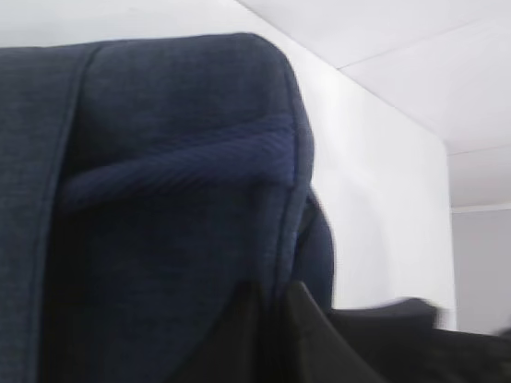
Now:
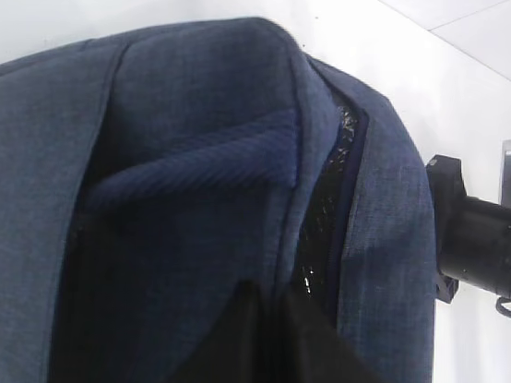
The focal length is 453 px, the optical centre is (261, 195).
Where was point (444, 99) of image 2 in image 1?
[352, 134]
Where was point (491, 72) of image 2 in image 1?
[398, 113]
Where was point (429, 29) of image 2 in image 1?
[338, 68]
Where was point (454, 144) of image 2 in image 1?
[361, 178]
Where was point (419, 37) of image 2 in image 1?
[328, 74]
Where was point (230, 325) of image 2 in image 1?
on the gripper
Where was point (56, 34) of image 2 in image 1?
out of view
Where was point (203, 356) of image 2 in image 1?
on the gripper
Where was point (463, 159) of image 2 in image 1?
[370, 193]
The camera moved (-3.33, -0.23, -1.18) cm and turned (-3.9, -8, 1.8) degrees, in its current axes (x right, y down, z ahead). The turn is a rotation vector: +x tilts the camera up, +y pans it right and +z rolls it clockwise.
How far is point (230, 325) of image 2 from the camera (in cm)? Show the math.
Same point in image 1: it moves with the camera, so can't triangulate
Depth ≈ 9.3 cm
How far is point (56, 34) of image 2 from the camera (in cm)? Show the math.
Same point in image 1: out of view, so can't triangulate
Depth ≈ 28.0 cm
